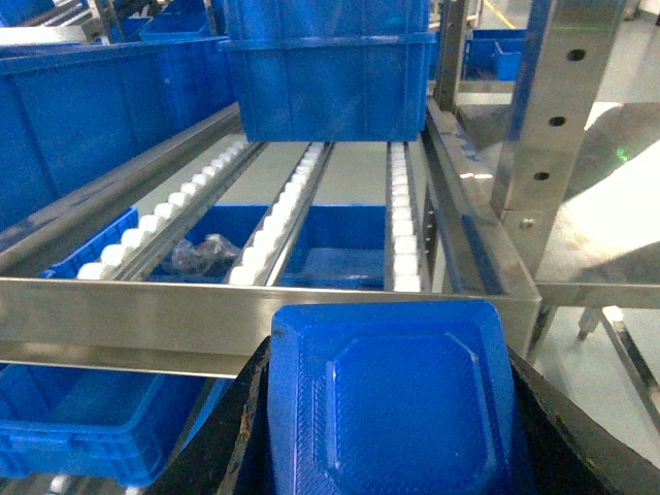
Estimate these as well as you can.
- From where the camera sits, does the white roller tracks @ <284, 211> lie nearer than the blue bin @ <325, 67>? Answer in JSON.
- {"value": true}
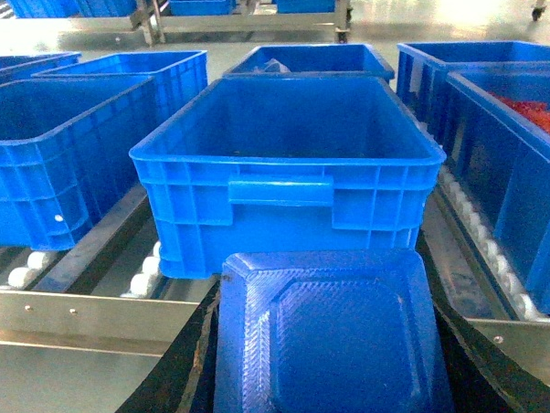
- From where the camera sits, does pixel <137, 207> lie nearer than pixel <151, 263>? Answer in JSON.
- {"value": false}
